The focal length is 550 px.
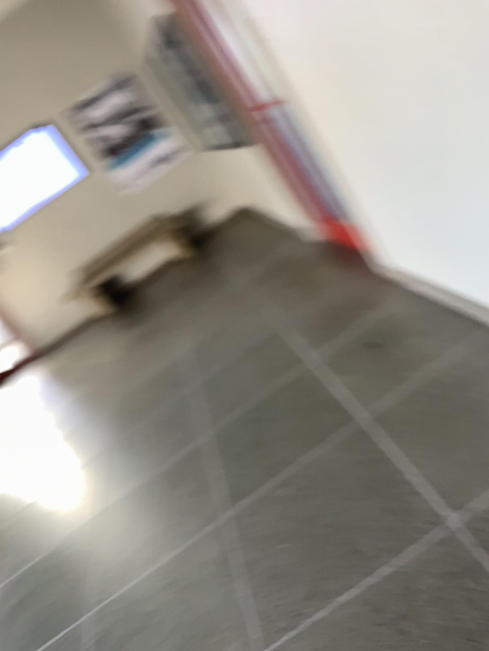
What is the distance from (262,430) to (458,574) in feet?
4.09

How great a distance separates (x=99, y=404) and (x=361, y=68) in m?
3.32

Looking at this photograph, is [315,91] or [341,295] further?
[341,295]

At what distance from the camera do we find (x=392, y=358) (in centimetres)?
243

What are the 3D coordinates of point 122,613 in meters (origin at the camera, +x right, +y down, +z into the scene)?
(-0.48, 1.13, 2.14)

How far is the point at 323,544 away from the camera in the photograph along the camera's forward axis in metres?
1.81

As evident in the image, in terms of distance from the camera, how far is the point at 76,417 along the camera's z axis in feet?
14.5

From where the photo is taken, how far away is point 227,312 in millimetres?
4230

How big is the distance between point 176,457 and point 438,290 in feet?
5.11

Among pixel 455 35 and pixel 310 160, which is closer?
pixel 455 35

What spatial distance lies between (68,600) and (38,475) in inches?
60.1

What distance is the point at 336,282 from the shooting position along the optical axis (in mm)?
3490

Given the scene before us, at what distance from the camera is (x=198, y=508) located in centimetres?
239

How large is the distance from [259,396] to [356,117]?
144cm

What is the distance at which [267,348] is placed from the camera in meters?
3.27

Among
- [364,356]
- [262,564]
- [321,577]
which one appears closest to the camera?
[321,577]

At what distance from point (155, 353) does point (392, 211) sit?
103 inches

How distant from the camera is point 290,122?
9.33 feet

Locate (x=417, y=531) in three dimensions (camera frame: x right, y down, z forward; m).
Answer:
(0.51, 0.62, 1.64)

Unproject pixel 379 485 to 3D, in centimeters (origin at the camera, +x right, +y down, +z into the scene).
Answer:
(46, 55, 188)

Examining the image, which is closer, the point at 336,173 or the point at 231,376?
the point at 336,173

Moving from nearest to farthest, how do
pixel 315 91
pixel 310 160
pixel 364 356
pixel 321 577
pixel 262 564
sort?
1. pixel 321 577
2. pixel 262 564
3. pixel 315 91
4. pixel 364 356
5. pixel 310 160

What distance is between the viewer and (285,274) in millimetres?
4148
